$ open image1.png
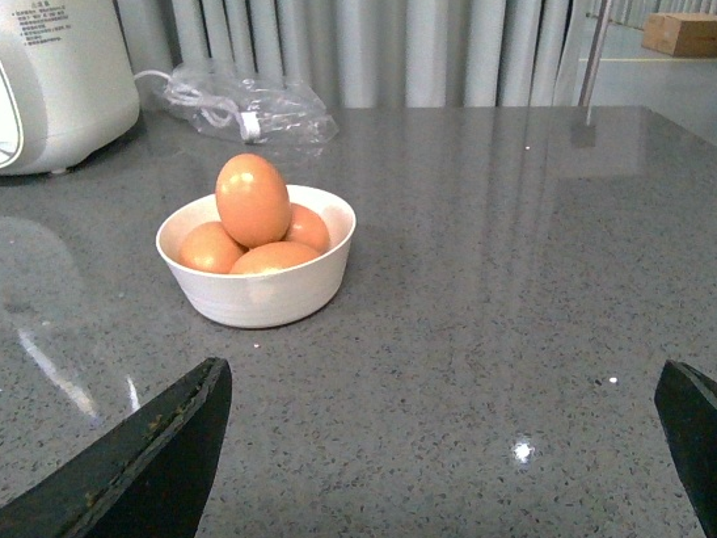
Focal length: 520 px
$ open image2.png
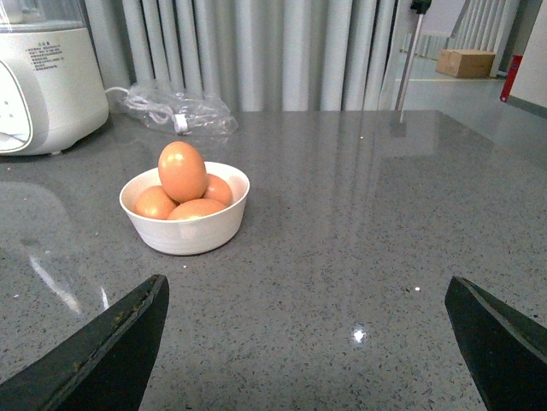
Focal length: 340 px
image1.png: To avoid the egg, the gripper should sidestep right.
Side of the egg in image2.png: left.
